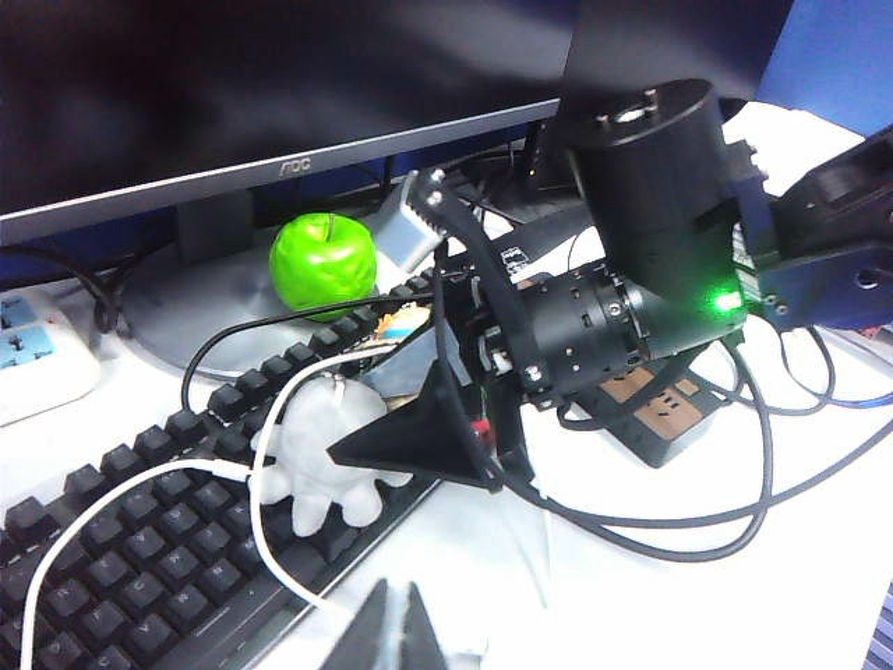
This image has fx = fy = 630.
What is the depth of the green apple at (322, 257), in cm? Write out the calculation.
Actual span ≈ 7.1 cm
Endpoints: (314, 213), (330, 301)
Span in pixels = √((330 - 314)² + (301 - 213)²) = 89 px
Distance = focal length × actual span / span in pixels = 630 × 7.1 / 89 = 50.3 cm
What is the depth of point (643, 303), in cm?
27.8
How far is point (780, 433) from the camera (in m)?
0.505
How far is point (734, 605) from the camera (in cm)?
37.9
